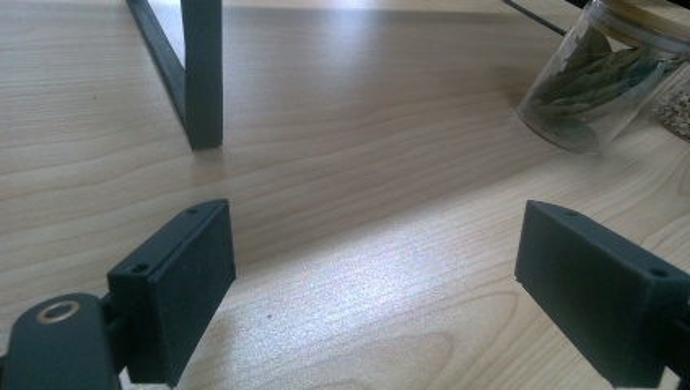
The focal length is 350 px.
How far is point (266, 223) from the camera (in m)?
0.142
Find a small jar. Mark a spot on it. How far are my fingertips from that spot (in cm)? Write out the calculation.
Where the fingertips would meet: at (375, 218), depth: about 11.4 cm
Small jar: at (624, 49), depth: about 19.7 cm
Forward = object depth - fingertip depth = 19.7 - 11.4 = 8.3 cm
Right of the fingertips: about 14.7 cm
Down from the fingertips: about -8.9 cm
Distance = sqrt(forward^2 + right^2 + down^2) = sqrt(8.3^2 + 14.7^2 + (-8.9)^2) = 19.1 cm
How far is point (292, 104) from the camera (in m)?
0.200
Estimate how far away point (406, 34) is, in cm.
31.0
